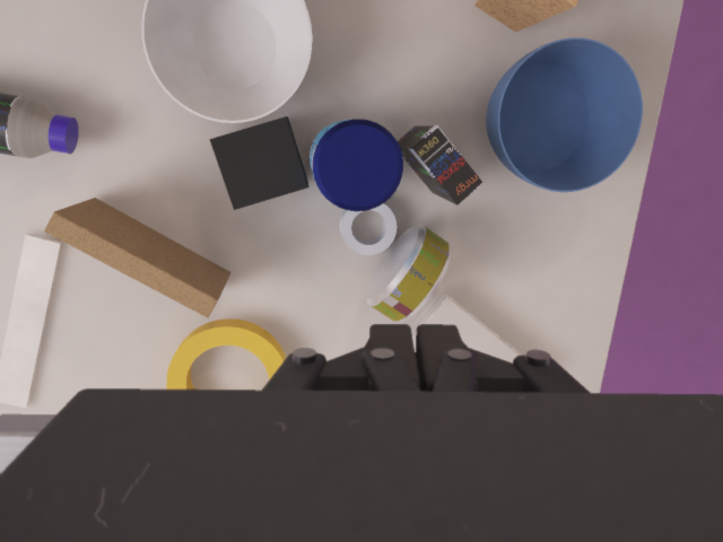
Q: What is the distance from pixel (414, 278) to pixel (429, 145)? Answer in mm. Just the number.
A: 108
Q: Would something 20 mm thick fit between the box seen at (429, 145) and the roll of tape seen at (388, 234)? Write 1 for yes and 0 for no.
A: 1
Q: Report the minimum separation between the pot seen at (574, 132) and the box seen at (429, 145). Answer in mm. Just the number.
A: 31
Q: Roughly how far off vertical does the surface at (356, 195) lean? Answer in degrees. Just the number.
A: 90
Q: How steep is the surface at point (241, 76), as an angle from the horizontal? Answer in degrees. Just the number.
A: 0
